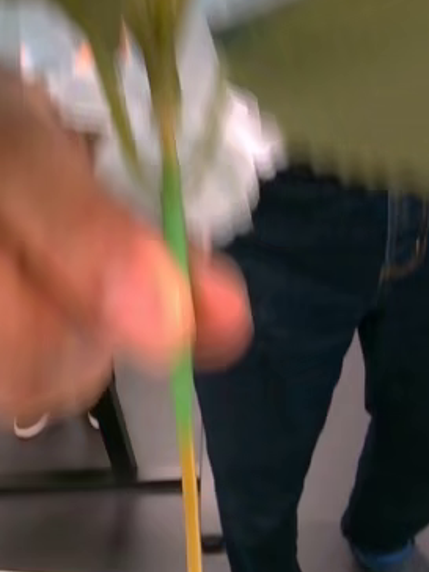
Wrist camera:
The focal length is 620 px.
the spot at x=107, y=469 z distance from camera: 1.53 m
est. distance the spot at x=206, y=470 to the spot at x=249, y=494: 0.71 m
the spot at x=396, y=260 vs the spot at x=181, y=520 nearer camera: The spot at x=396, y=260
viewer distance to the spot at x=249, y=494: 0.78 m
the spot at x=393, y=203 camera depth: 0.57 m
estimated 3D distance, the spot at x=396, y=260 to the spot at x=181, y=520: 1.00 m
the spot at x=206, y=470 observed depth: 1.46 m
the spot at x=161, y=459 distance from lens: 1.56 m
